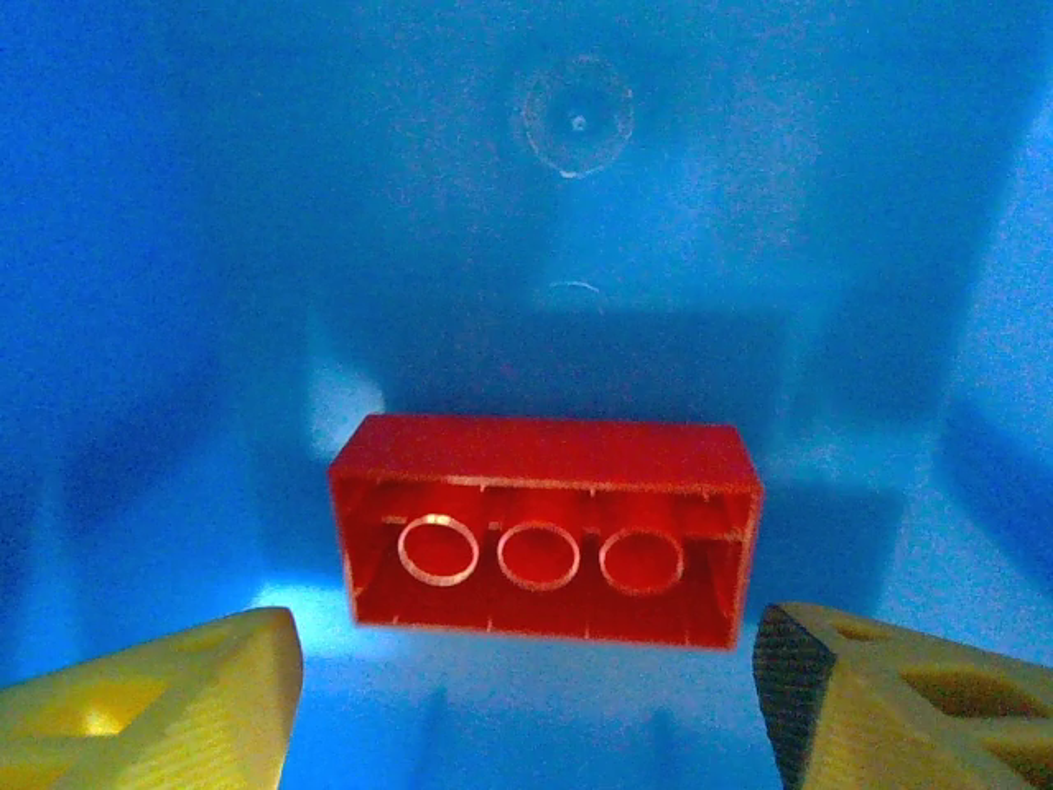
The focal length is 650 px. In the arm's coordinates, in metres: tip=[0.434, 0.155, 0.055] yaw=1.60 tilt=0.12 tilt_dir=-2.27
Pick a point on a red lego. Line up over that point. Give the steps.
Red lego: pixel (542, 529)
Going straight down, the gripper lands at: (535, 583)
Offset right in the picture ≈ 0.000 m
Offset up in the picture ≈ 0.007 m
Picture right, in the arm's axes = (cos(yaw), sin(yaw)) = (cos(1.60), sin(1.60)) = (-0.029, 1.000)
Picture up, in the arm's axes = (-sin(yaw), cos(yaw)) = (-1.000, -0.029)
Move = offset right · picture right + offset up · picture up = 0.000 · (-0.029, 1.000) + 0.007 · (-1.000, -0.029) = (-0.007, 0.000) m
Goal = tip + move = (0.434, 0.155) + (-0.007, 0.000) = (0.427, 0.155) m
Distance to move = √((-0.007)² + 0.000²) = 0.007 m
Lined up already (within 0.02 m)? 0.007 < 0.02, so yes
